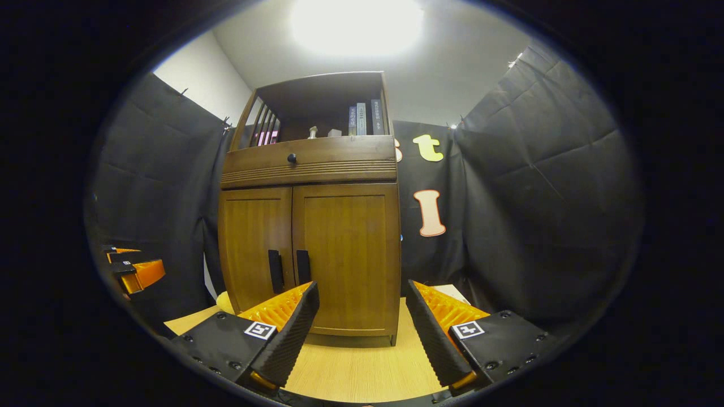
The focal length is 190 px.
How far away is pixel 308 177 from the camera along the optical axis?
453mm

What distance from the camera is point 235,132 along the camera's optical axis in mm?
492

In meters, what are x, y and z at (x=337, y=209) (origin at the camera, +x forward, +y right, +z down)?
(0.446, -0.065, 0.004)

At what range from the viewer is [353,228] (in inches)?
17.34

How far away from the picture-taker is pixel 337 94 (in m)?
0.668

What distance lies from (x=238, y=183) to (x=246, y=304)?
0.434m

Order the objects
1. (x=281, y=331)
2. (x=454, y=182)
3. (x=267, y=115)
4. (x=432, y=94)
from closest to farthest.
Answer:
1. (x=281, y=331)
2. (x=267, y=115)
3. (x=454, y=182)
4. (x=432, y=94)

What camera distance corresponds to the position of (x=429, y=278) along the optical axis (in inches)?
39.60

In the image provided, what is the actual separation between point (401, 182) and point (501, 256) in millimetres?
764

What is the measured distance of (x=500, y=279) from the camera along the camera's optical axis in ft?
2.138

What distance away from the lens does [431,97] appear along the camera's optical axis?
4.242 ft

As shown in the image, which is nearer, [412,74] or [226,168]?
[226,168]

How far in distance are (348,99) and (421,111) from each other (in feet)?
2.965

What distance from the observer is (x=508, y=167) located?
2.171 feet

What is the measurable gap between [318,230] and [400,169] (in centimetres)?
83.9

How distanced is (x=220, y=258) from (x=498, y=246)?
1174mm

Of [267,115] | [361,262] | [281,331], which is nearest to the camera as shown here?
[281,331]

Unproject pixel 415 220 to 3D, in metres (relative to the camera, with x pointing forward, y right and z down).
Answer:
(1.043, 0.307, 0.083)

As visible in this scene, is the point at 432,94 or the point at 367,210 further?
the point at 432,94

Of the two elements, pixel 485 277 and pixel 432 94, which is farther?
pixel 432 94

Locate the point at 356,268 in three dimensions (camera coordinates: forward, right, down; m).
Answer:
(0.431, -0.018, 0.171)

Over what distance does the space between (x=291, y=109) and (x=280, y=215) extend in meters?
0.690

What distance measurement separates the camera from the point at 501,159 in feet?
2.314
